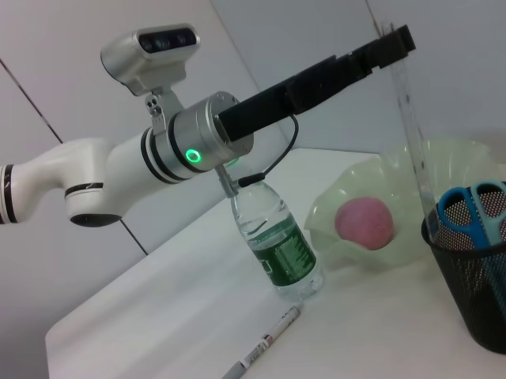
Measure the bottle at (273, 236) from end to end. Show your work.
True size ≈ 14.5 cm
Edge pixels: (244, 188), (309, 295)
Apparent size = √((309 - 244)² + (295 - 188)²) = 125 px
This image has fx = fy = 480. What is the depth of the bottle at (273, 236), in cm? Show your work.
Distance from the camera = focal length · true size / apparent size = 480 · 14.5 / 125 = 55.7 cm
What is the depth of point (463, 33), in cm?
51.2
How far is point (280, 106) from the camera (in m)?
0.347
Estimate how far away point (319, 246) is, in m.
0.533
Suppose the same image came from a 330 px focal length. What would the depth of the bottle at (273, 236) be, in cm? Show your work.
Distance from the camera = focal length · true size / apparent size = 330 · 14.5 / 125 = 38.3 cm
